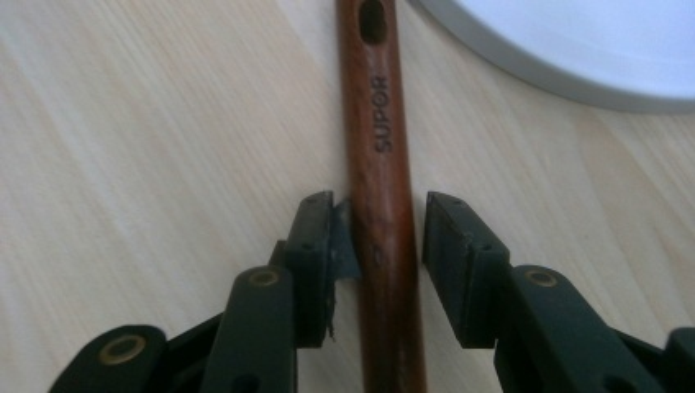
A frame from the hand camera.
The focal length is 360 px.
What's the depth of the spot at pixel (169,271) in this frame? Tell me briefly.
It's roughly 4.4 inches from the lens.
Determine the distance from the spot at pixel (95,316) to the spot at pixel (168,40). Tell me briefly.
Around 3.6 inches, point to point.
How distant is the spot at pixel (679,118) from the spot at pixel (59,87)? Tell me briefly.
roughly 8.2 inches
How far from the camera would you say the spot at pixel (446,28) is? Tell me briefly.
It's about 4.7 inches away.
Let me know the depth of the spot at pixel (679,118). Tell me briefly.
I'd say 4.8 inches.
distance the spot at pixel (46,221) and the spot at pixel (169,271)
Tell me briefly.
Best guess: 1.6 inches.
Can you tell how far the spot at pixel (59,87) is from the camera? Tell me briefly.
It's roughly 4.4 inches from the lens.
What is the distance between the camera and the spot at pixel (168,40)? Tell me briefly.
It's 4.5 inches away.
